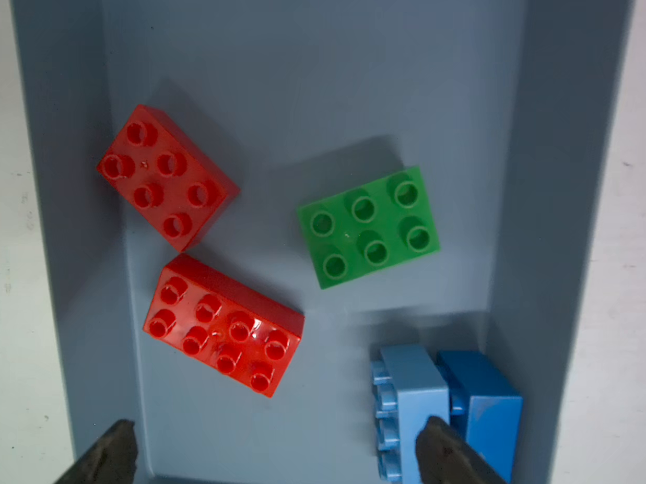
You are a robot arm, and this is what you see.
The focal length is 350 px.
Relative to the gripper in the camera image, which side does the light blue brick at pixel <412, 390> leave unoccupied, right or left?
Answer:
left
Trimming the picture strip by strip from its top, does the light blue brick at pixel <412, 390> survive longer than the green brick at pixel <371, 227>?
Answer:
yes
